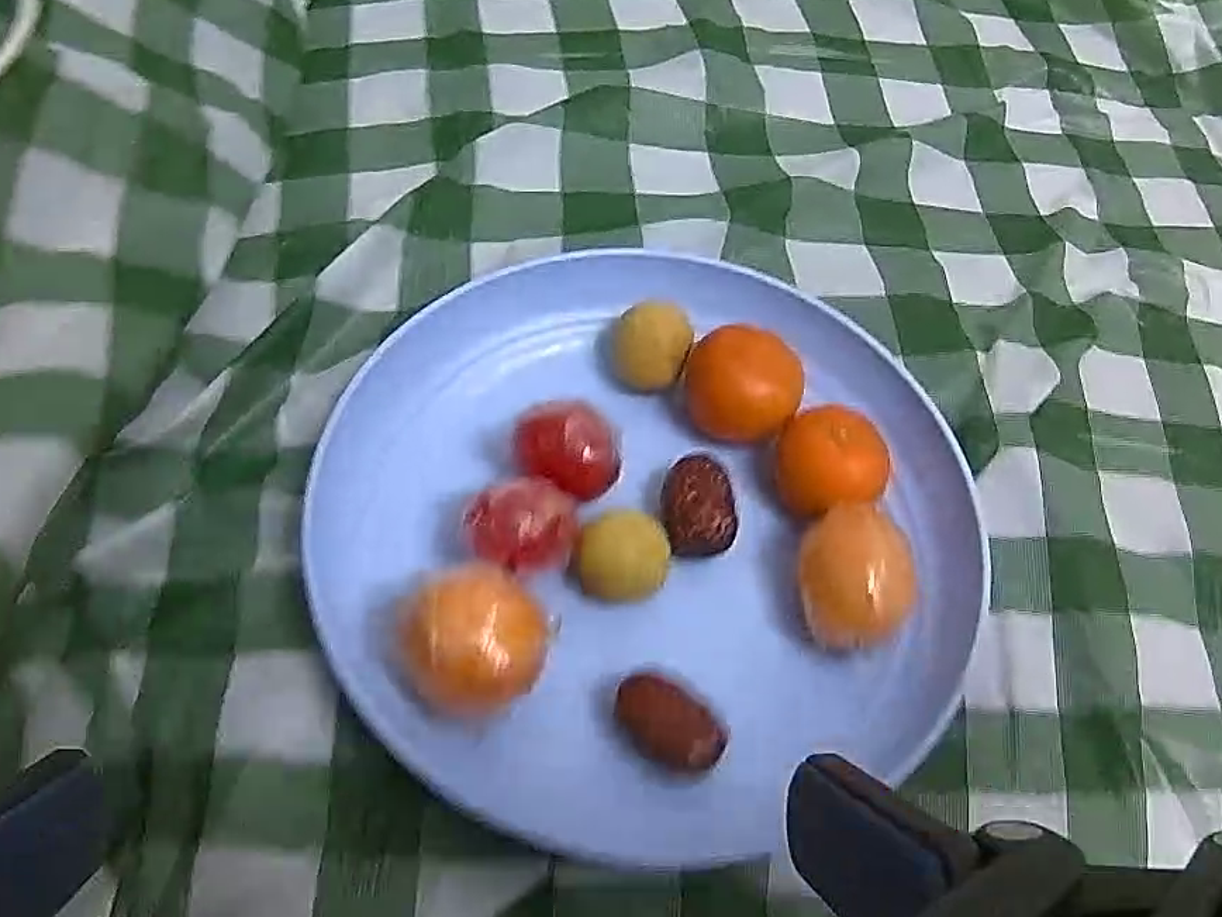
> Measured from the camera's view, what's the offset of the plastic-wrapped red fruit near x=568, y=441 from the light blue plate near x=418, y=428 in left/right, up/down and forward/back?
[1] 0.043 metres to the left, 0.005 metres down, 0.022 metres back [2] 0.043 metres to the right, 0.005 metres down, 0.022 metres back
2
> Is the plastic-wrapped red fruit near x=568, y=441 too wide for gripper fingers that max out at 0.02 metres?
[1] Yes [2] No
1
